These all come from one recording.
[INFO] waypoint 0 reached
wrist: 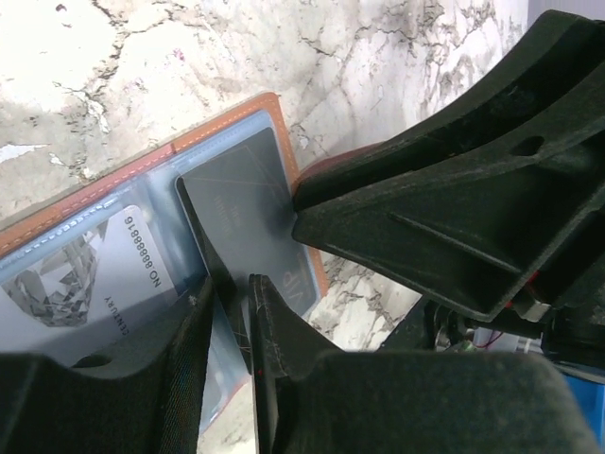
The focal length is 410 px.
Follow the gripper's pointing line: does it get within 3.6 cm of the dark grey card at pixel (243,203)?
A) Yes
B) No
A)
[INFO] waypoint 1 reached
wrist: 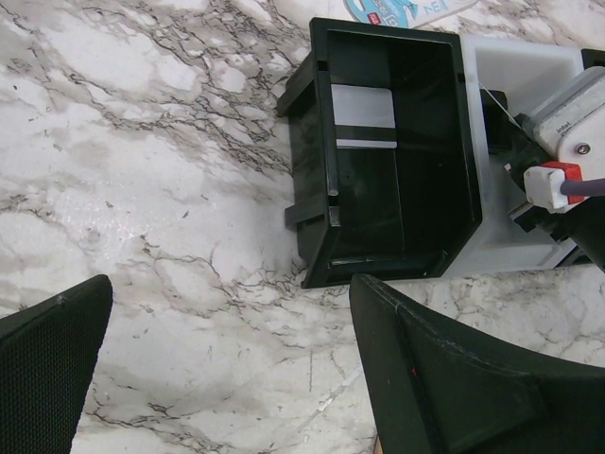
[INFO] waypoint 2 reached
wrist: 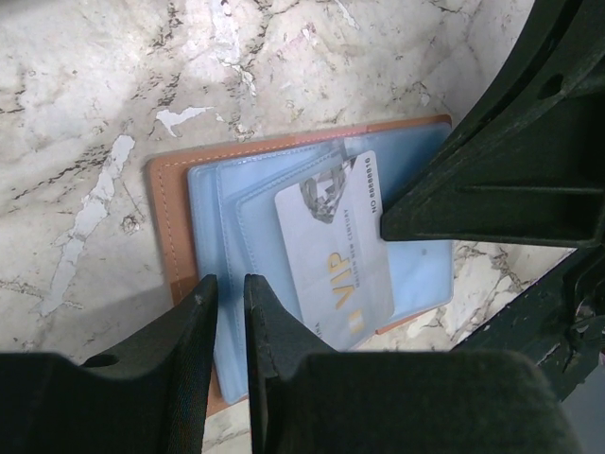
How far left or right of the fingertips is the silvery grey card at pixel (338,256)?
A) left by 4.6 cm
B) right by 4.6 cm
B)
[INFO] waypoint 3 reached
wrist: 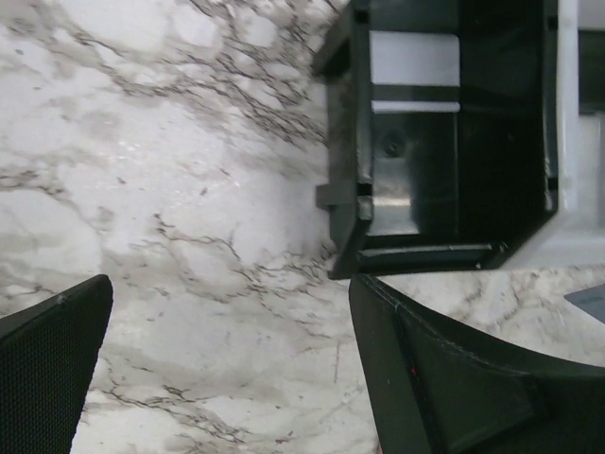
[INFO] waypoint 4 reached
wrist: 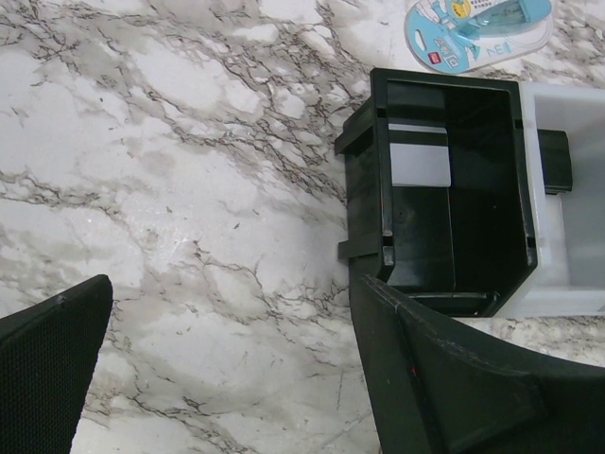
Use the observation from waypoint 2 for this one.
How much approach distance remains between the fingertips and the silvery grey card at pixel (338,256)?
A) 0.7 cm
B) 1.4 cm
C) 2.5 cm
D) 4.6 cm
C)
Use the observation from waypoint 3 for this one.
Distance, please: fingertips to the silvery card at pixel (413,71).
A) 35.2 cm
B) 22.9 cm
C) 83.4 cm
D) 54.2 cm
B)
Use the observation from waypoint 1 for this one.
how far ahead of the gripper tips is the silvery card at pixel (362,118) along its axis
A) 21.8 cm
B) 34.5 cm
A)
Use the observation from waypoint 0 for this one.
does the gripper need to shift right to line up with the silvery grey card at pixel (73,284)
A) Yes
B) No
B)
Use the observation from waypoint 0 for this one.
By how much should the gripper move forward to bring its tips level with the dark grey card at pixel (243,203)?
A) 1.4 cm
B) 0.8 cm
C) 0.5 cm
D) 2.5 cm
D)
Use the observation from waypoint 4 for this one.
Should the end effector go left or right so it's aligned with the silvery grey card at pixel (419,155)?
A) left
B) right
B)
